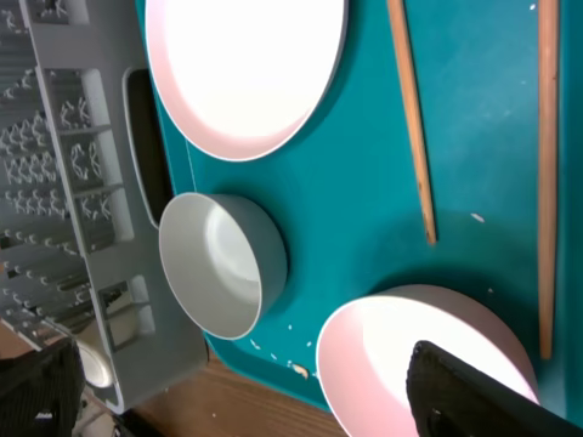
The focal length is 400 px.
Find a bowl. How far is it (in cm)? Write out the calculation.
Position in the image: (224, 255)
Opposite edges: (222, 194), (222, 338)
Apparent size = 338 - 194 = 144 px
Physical size ≈ 11.6 cm
Depth = focal length · physical size / apparent size = 400 · 11.6 / 144 = 32.2 cm
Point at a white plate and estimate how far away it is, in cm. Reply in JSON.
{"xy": [244, 52], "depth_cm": 28.5}
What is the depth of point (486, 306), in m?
0.216
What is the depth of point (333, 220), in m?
0.272
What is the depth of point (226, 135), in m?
0.312
